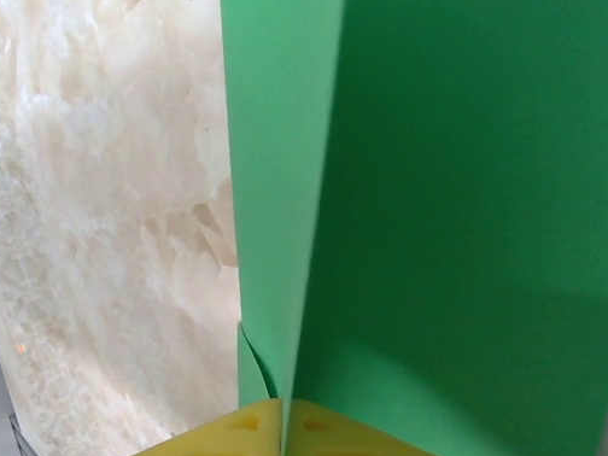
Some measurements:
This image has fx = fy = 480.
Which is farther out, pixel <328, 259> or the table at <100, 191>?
Of pixel <328, 259> and the table at <100, 191>, the one sitting further away is the table at <100, 191>.

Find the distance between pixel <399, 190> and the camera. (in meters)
Relative to the camera, pixel <399, 190> sits at a depth of 0.09m.

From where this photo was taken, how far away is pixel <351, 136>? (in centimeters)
Pixel <351, 136> lies at roughly 9cm from the camera.

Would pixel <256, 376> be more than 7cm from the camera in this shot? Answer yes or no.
yes

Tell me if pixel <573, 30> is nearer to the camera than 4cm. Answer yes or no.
no

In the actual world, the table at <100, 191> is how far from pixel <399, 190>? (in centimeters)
From the table at <100, 191> to pixel <399, 190> it is 15cm.

